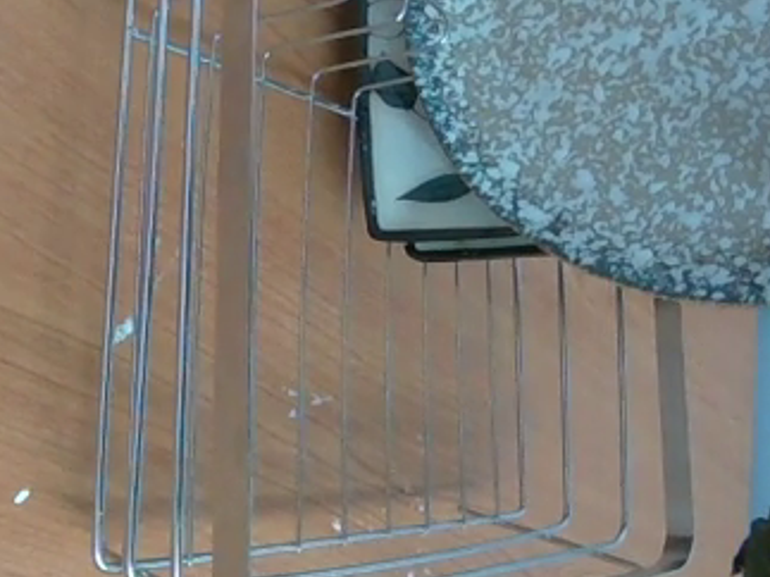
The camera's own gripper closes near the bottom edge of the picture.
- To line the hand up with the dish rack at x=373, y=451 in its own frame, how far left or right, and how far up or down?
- 3.5cm to the right, then 22.5cm down
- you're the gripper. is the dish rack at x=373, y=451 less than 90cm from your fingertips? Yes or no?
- yes
